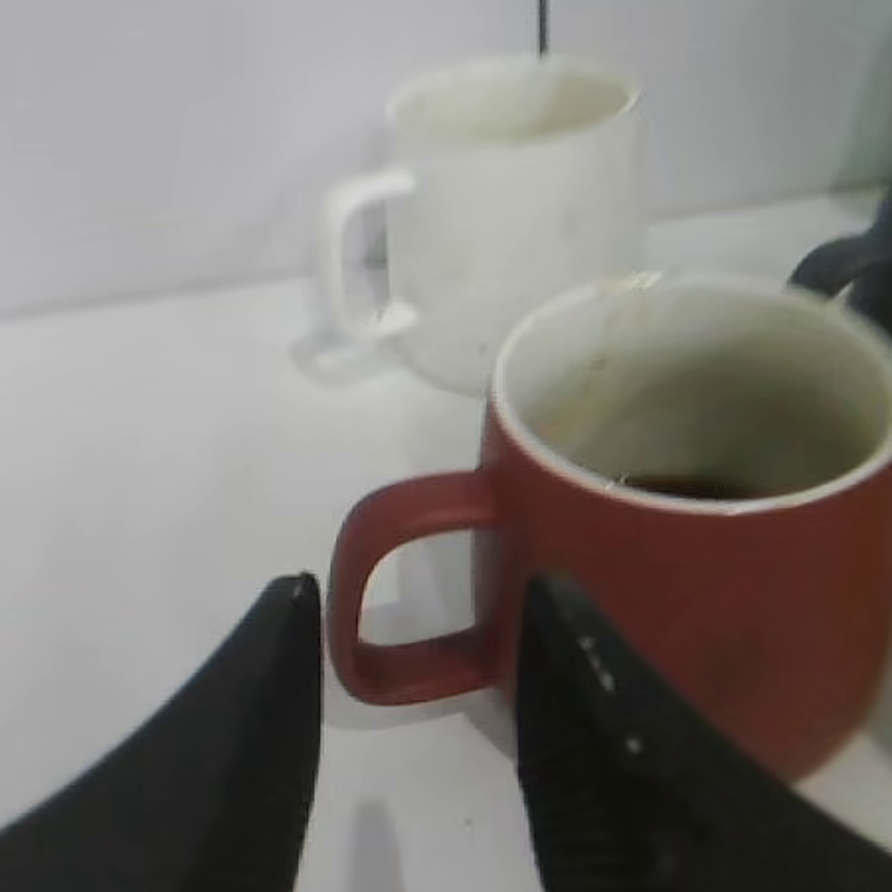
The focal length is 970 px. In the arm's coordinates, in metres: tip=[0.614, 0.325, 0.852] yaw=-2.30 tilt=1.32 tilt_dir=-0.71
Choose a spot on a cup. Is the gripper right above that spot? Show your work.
Cup: pixel (697, 440)
Spot straight below the gripper: below the picture
Gap right in the picture: about 0.062 m
Gap up in the picture: about 0.097 m
Picture right, in the arm's axes = (cos(yaw), sin(yaw)) = (cos(-2.30), sin(-2.30)) = (-0.666, -0.746)
Picture up, in the arm's axes = (-sin(yaw), cos(yaw)) = (0.746, -0.666)
Move = gap right * picture right + gap up * picture up = 0.062 * (-0.666, -0.746) + 0.097 * (0.746, -0.666) = (0.031, -0.111) m
Goal = tip + move = (0.614, 0.325) + (0.031, -0.111) = (0.645, 0.214) m
Length of the move = sqrt(0.031^2 + (-0.111)^2) = 0.115 m
Lined up (within 0.02 m)? 0.115 >= 0.02, so no
